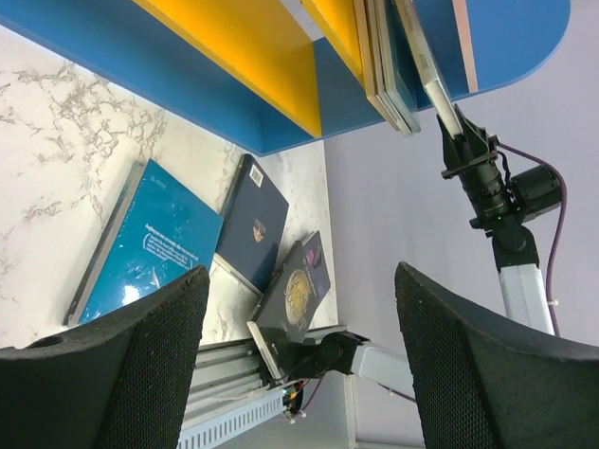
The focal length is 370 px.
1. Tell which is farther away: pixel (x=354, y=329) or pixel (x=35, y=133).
It's pixel (x=354, y=329).
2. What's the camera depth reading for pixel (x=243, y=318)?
That's 62 cm.
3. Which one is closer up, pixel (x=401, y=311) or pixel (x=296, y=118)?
Pixel (x=401, y=311) sits closer.
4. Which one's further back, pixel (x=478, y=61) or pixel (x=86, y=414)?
I'd go with pixel (x=478, y=61).
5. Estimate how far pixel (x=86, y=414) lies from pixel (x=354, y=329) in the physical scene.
Roughly 95 cm.
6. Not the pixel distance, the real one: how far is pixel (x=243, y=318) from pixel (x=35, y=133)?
It's about 39 cm.
